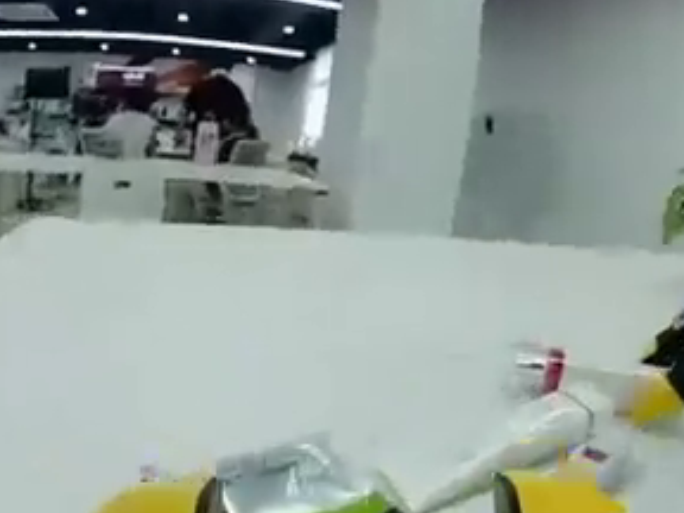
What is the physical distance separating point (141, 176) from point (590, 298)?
2007 millimetres

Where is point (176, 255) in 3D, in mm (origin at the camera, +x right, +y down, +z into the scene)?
(-226, -1, 663)

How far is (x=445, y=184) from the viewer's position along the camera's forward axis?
3.094 m

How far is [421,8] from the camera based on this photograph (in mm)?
2713

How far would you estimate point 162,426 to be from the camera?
26.5 cm

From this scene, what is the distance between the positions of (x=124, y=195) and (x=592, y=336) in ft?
6.870

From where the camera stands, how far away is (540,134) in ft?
10.355

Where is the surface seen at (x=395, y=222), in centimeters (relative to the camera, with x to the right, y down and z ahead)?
(32.4, -20.8, 304.4)

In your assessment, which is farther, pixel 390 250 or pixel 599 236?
pixel 599 236

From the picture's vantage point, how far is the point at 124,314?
1.398 feet

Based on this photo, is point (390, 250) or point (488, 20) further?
point (488, 20)

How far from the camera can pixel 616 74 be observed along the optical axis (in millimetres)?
2574

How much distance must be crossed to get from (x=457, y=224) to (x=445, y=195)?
2.669 ft

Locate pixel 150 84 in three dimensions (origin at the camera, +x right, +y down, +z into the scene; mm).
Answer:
(-1846, -1647, 4398)

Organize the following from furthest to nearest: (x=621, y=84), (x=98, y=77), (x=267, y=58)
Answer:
(x=267, y=58) → (x=98, y=77) → (x=621, y=84)

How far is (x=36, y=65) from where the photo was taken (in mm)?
4716

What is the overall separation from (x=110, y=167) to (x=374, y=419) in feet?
7.162

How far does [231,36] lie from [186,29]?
20.60 inches

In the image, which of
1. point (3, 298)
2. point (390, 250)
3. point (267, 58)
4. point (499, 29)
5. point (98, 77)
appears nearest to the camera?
point (3, 298)

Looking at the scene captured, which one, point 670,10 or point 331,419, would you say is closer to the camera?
point 331,419

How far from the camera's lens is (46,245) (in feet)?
2.043

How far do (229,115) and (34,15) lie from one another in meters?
3.158

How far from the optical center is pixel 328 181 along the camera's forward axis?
3.210m
